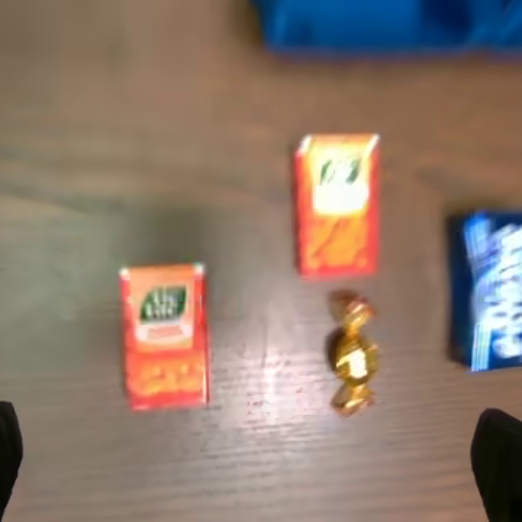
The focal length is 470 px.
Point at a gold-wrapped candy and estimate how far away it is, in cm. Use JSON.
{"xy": [354, 357], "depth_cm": 23.2}
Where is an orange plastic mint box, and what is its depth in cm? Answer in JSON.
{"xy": [161, 289], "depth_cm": 21.3}
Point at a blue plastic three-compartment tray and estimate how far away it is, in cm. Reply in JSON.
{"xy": [322, 26], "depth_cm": 21.1}
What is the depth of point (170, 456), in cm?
22.6
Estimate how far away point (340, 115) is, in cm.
23.7
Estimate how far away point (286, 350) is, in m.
0.234
